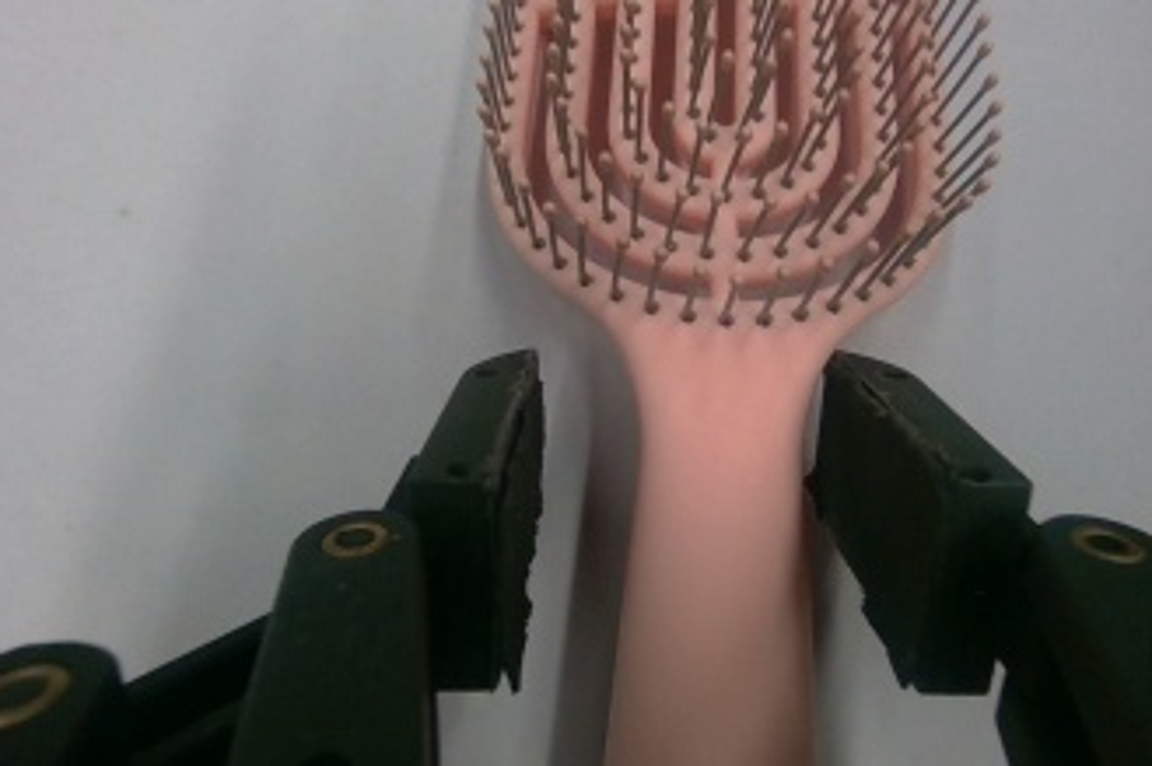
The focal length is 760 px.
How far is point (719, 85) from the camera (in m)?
0.098
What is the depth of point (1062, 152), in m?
0.128
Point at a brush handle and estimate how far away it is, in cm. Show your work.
Pixel: (712, 694)
Opposite edges: (632, 557), (807, 557)
Size in the image = 807 − 632 = 175 px
True size ≈ 1.9 cm
Depth = focal length × true size / size in the image = 760 × 1.9 / 175 = 8.3 cm
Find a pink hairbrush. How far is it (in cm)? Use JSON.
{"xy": [737, 92], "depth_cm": 9.8}
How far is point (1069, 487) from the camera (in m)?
0.116
